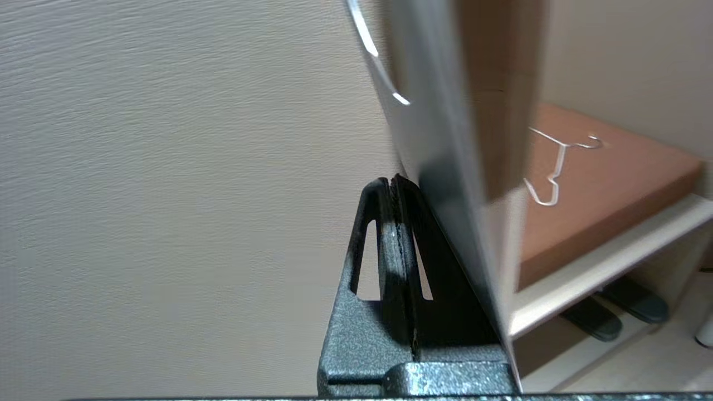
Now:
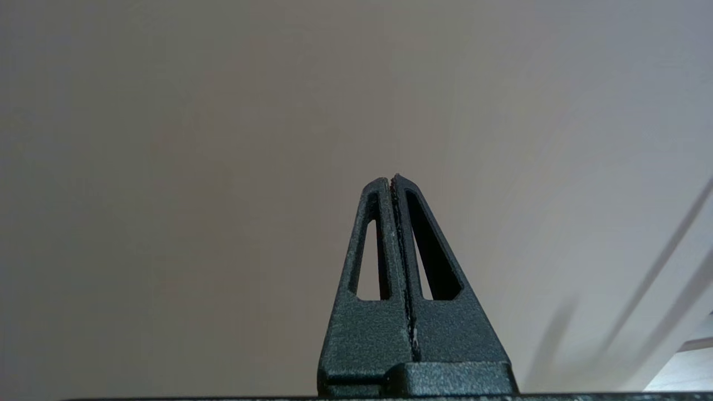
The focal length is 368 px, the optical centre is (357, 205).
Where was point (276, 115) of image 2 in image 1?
out of view
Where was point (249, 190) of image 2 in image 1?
out of view
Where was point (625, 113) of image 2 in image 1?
[266, 361]
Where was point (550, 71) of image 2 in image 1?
[120, 371]
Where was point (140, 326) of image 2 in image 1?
out of view
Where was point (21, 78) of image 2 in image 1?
out of view
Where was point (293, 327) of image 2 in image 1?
out of view
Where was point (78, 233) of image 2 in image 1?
out of view
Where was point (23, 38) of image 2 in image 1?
out of view
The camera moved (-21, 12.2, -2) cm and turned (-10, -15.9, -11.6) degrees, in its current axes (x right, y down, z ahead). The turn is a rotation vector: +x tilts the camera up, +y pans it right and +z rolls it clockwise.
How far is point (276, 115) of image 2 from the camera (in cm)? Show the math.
Match in image 1: out of view, so can't triangulate
Estimated depth ≈ 25.3 cm
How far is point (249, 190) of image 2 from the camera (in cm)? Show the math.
Match in image 1: out of view, so can't triangulate
Estimated depth ≈ 29.4 cm
